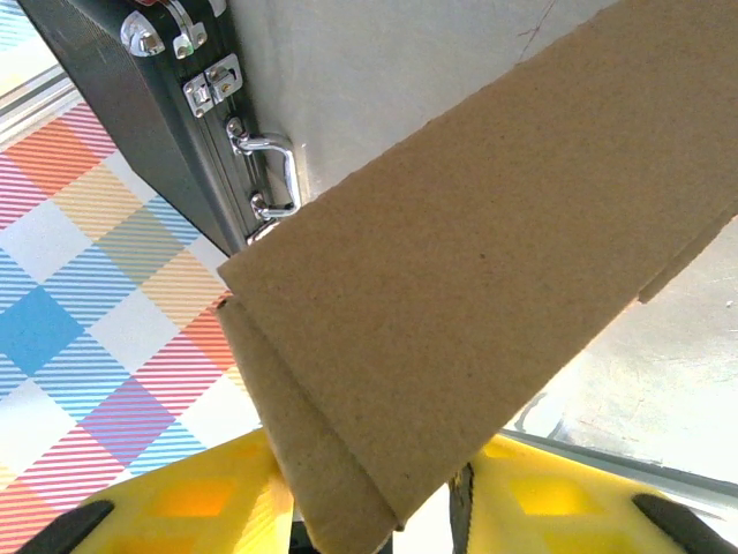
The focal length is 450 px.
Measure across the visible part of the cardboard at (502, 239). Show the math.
Actual size ≈ 5.0 cm
Edge pixels: (424, 128), (579, 349)
Size in pixels = √((579 − 424)² + (349 − 128)²) = 270 px
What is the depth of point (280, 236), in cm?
8.1
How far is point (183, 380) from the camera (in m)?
0.646
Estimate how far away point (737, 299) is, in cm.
16.9
